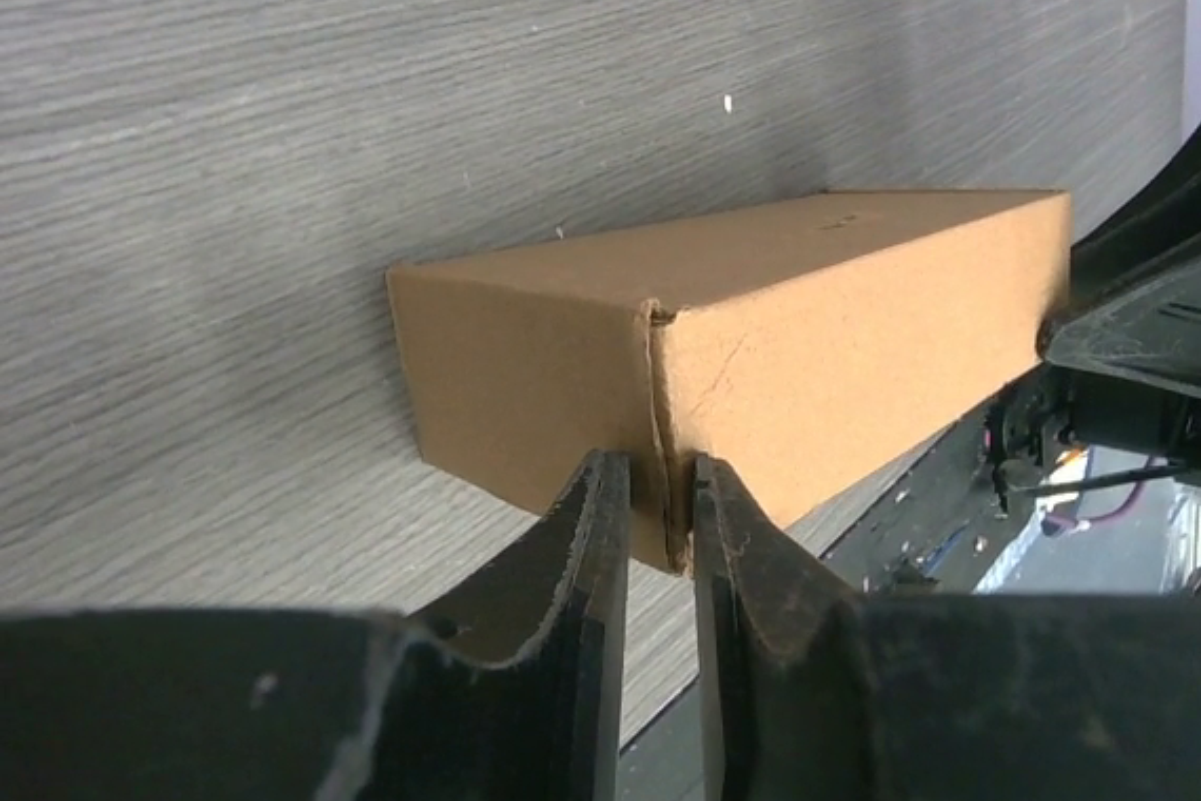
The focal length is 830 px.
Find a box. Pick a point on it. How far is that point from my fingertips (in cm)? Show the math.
Where the fingertips would meet: at (657, 470), depth: about 14.9 cm
Box: at (797, 338), depth: about 16.1 cm
Forward = object depth - fingertip depth = 16.1 - 14.9 = 1.2 cm
Right of the fingertips: about 2.7 cm
Down from the fingertips: about -2.4 cm
Distance = sqrt(forward^2 + right^2 + down^2) = sqrt(1.2^2 + 2.7^2 + (-2.4)^2) = 3.8 cm
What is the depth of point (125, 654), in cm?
3.2
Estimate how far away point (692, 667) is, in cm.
30.1
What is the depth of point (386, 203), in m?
0.195
